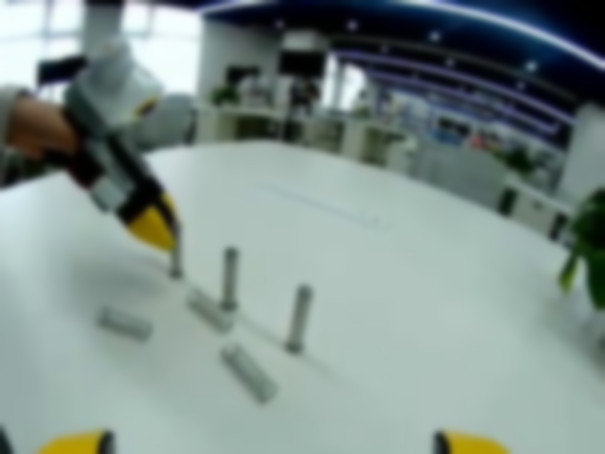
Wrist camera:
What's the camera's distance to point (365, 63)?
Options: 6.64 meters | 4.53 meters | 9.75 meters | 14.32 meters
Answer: 6.64 meters
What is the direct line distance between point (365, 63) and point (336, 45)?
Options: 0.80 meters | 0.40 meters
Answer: 0.80 meters
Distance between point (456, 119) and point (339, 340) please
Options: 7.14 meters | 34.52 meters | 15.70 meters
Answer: 7.14 meters
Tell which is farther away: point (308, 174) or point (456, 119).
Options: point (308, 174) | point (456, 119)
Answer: point (456, 119)
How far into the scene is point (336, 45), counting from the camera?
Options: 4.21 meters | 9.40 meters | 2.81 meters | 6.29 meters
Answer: 6.29 meters
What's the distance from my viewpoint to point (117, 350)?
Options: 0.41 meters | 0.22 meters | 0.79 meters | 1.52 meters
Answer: 0.22 meters
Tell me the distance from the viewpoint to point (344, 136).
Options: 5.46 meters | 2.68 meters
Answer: 5.46 meters
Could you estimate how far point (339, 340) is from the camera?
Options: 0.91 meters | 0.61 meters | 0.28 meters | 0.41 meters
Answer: 0.28 meters
